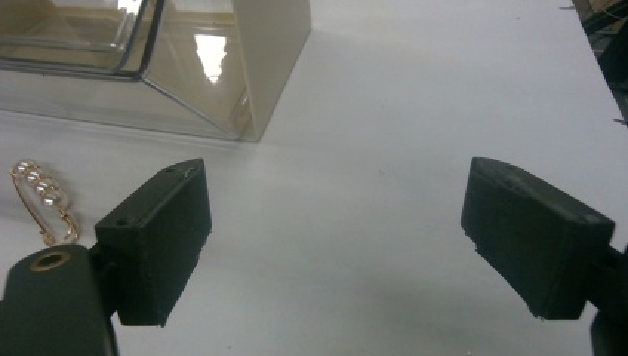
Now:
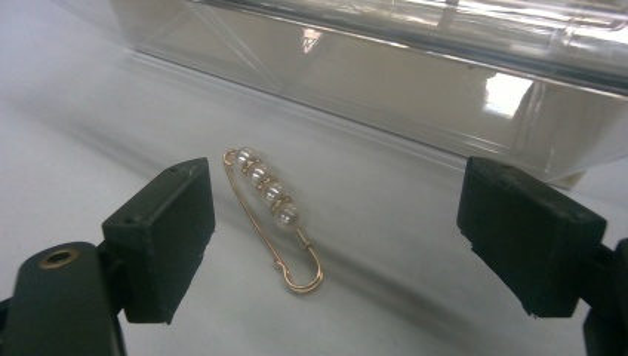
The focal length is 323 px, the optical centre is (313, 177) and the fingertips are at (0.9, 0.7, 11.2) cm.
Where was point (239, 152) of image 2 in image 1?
[19, 163]
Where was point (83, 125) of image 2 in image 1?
out of view
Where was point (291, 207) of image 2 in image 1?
[55, 193]
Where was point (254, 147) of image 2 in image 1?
[36, 159]
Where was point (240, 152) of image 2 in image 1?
[20, 163]
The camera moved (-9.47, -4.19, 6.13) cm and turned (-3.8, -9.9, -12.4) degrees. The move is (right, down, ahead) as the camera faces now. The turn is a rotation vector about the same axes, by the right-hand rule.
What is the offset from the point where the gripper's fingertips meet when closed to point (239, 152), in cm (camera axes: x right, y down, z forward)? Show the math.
In image 1: (19, 163)
Lens distortion: small
Without the rotation = (19, 163) rotated by (3.8, 9.9, 12.4) degrees = (116, 94)
Parallax in x = 116 - 239 = -123 px
Pixels from centre = 116 - 313 = -197 px
Depth = (focal length * move right - pixels from centre * move ahead) / parallax = (323 * (-9.47) - (-197) * 6.13) / (-123) = (-3058.81 - (-1207.61)) / (-123) = -1851.2 / (-123) = 15.1 cm
Right of the camera = (x - centre x) * depth / focal length = (239 - 313) * 15.1 / 323 = -3.5 cm
Down from the camera = (y - centre y) * depth / focal length = (152 - 177) * 15.1 / 323 = -1.2 cm
Offset = (right, down, depth) - fingertips = (-3.5, -1.2, 15.1) - (0.9, 0.7, 11.2) = (-4.4, -1.9, 3.9) cm
Is that point where the fingertips would close? no
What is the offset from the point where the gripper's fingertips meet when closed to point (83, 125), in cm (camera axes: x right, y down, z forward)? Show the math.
In image 1: out of view, so can't triangulate
Depth by eye ~ 18.0 cm
Right of the camera = (x - centre x) * depth / focal length = (83 - 313) * 18.0 / 323 = -12.8 cm
Down from the camera = (y - centre y) * depth / focal length = (125 - 177) * 18.0 / 323 = -2.9 cm
Offset = (right, down, depth) - fingertips = (-12.8, -2.9, 18.0) - (0.9, 0.7, 11.2) = (-13.7, -3.6, 6.8) cm
Is that point where the fingertips would close? no
